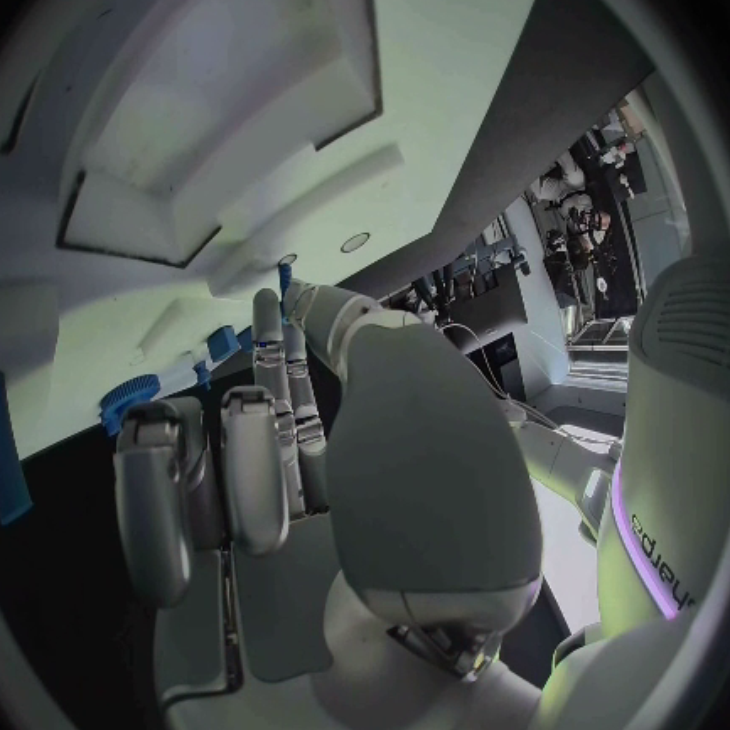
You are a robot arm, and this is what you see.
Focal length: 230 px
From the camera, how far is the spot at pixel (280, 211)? 8.8 cm.
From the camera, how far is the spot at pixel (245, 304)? 14.3 cm.
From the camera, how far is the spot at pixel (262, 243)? 9.4 cm.
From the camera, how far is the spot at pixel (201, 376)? 17.3 cm.
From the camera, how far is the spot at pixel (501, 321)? 130.6 cm.
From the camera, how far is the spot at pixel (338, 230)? 12.0 cm.
